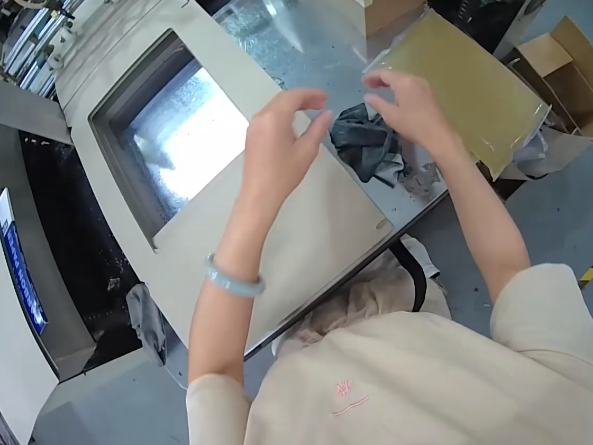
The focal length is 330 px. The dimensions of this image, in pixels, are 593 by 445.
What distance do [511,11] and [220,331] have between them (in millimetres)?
715

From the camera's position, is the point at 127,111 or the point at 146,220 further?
the point at 127,111

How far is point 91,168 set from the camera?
0.508 meters

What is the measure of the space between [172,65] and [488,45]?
2.199 ft

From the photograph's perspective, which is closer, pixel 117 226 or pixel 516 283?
pixel 516 283

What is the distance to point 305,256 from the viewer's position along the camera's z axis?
435 mm

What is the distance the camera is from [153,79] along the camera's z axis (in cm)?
60.3

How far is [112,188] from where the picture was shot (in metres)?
0.495

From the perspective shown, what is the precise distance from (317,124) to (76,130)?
1.702ft

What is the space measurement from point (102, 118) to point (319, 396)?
2.145 ft

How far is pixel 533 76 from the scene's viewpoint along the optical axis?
2.133 ft

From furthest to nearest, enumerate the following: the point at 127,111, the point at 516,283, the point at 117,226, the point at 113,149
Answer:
the point at 127,111
the point at 113,149
the point at 117,226
the point at 516,283

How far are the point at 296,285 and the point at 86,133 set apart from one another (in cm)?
49.1

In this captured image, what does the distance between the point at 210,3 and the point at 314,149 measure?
0.538 m

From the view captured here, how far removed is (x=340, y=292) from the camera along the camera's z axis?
52.3cm

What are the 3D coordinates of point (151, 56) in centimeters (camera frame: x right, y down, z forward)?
(-29.3, -32.1, 53.4)

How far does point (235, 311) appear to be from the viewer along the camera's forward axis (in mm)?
332

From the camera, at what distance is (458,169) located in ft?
1.102

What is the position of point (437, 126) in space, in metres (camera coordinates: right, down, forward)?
(0.158, -0.111, 0.335)

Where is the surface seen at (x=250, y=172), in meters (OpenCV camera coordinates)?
(-0.045, -0.048, 0.307)

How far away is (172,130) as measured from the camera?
1.878ft

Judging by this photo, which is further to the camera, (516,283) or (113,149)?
(113,149)

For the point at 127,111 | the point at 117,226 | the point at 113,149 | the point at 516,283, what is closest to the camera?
the point at 516,283
